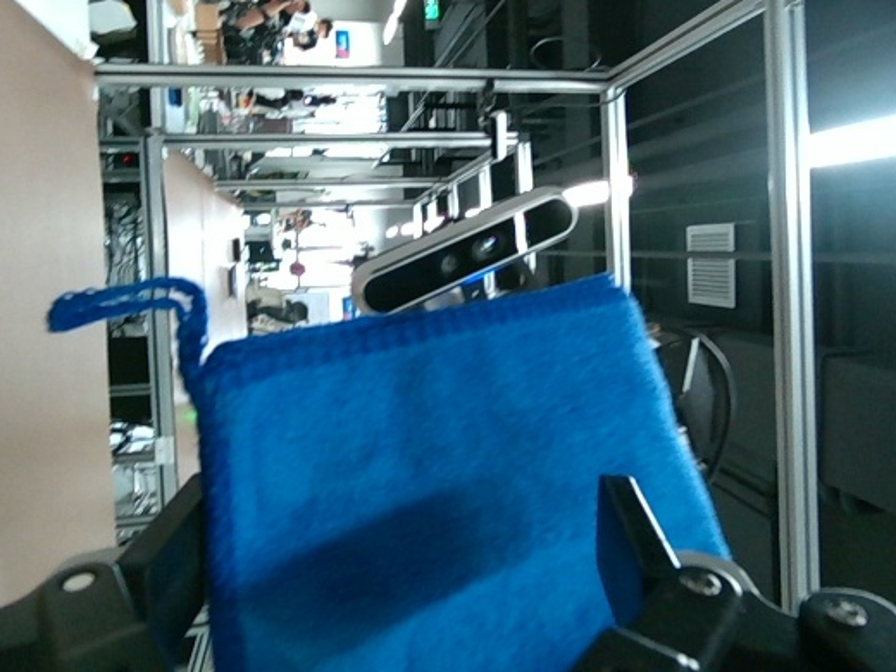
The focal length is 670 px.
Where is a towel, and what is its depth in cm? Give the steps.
Location: (402, 466)
Edge pixels: (206, 495), (693, 467)
Size in pixels = √((693 − 206)² + (495 − 467)²) = 488 px
Physical size ≈ 12.0 cm
Distance from the camera = focal length × physical size ÷ size in pixels = 670 × 12.0 ÷ 488 = 16.5 cm
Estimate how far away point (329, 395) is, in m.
0.154
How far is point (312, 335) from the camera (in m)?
0.157
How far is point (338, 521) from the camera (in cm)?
14.6
